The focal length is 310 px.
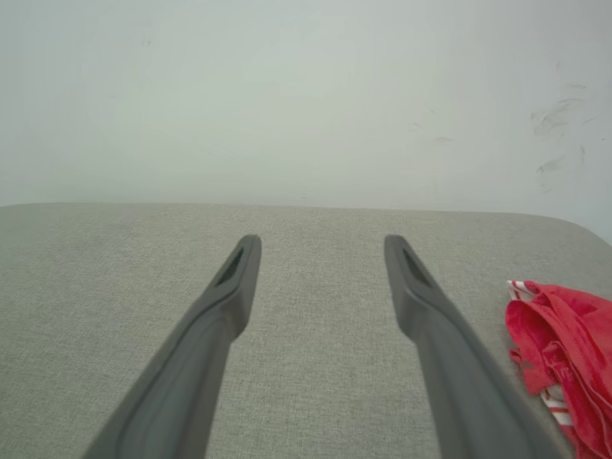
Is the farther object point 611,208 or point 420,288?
point 611,208

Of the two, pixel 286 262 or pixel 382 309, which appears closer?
pixel 382 309

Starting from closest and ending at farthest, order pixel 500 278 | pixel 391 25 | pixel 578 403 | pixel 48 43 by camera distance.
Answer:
pixel 578 403, pixel 500 278, pixel 391 25, pixel 48 43

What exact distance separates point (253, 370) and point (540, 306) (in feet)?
0.78

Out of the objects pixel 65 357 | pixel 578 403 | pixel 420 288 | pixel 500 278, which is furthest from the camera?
pixel 500 278

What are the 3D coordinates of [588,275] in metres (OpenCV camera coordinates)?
(0.321, 0.052, 0.333)

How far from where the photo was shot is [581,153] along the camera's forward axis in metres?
0.54

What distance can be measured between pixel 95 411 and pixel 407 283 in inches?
10.55

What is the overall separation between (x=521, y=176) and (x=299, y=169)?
43.3cm

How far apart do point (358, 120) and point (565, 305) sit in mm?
444

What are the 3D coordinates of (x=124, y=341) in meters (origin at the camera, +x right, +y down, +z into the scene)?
(-0.163, 0.100, 0.285)

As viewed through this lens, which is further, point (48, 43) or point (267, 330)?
point (48, 43)

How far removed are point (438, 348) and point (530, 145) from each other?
2.089ft

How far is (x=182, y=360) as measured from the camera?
2.53 inches

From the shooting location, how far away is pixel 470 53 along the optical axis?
492mm

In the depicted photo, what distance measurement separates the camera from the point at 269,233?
43.1 centimetres

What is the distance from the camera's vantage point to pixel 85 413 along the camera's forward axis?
23.4 cm

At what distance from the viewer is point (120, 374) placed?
0.26m

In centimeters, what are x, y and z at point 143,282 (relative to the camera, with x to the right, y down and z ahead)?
(-18.0, 5.9, 35.2)

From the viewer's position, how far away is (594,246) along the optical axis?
0.39m

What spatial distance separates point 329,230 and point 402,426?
0.849 feet

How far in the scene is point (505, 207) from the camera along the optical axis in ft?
2.01

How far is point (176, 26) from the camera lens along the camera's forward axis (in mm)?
544
